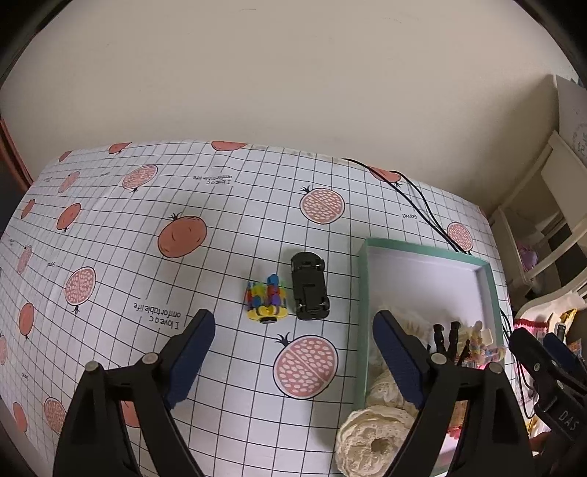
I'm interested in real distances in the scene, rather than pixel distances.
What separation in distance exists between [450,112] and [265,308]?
43.5 cm

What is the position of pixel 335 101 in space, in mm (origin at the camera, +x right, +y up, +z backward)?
(72, 254, -314)

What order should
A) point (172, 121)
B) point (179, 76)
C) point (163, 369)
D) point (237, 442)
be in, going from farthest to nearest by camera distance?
point (172, 121) > point (179, 76) > point (237, 442) > point (163, 369)

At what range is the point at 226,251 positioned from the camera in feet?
0.86

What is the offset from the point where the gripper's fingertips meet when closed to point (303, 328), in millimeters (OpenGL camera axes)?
(11, -45, -95)

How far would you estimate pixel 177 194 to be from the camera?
30.2 centimetres

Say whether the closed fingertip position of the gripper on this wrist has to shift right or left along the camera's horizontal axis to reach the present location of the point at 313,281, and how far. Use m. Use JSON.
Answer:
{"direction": "right", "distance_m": 0.022}

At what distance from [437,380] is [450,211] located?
0.40 meters

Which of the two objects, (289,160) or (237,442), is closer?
(237,442)

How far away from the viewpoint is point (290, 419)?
176mm

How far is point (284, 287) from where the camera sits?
24.7 cm

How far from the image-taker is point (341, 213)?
0.31 meters

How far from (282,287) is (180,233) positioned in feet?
0.51

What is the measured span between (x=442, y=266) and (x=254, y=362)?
278mm

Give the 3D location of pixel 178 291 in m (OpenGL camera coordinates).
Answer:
(-0.130, -0.044, -0.230)

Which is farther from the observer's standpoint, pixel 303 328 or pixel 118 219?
pixel 118 219

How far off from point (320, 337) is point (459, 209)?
1.234 ft

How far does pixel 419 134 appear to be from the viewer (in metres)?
0.33

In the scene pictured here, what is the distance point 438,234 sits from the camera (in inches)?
12.32

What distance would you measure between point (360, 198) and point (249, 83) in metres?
0.27

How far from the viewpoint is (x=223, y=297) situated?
234 millimetres

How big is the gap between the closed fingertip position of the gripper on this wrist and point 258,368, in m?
0.11

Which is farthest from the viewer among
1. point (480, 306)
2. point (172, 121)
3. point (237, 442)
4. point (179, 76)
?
point (172, 121)

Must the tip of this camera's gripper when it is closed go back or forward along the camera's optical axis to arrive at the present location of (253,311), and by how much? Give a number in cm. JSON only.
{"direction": "forward", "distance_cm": 7.0}

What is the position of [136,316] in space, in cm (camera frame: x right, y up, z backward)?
(-18.1, -7.4, -20.8)

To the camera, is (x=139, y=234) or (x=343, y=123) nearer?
(x=139, y=234)

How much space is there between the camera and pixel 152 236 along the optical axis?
262 mm
